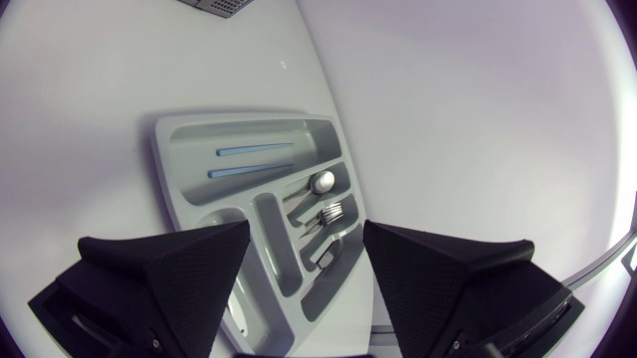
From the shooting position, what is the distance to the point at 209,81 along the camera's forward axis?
0.846 ft

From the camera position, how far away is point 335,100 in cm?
69.9

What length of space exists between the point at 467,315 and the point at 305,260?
0.292 meters

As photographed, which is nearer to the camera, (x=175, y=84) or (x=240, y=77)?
(x=175, y=84)

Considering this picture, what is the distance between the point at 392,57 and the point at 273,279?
0.654 meters

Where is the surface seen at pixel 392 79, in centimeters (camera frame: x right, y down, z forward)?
(24.8, -26.5, 60.7)

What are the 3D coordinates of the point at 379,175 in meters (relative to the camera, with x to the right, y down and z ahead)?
(0.220, 0.025, 0.685)

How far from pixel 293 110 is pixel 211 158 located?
0.782 feet

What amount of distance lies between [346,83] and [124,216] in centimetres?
67.2

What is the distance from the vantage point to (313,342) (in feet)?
0.974

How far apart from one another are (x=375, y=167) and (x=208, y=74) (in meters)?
0.560

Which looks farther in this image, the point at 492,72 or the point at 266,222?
the point at 492,72

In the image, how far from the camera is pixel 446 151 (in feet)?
1.900

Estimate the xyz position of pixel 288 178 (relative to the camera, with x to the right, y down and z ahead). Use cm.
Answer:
(-2.6, 1.3, 27.5)

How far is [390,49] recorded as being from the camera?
587mm

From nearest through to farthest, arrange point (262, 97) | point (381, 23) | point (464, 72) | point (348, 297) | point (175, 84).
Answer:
point (175, 84) → point (262, 97) → point (348, 297) → point (464, 72) → point (381, 23)

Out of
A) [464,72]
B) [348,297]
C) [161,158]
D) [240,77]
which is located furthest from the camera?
[464,72]

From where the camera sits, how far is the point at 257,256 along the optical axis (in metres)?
0.212

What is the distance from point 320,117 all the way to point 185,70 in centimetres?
24.7

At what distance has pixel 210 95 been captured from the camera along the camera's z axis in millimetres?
255

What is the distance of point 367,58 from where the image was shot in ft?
2.050

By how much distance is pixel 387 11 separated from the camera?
55.7 cm

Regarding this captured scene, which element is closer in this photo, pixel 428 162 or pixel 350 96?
pixel 428 162
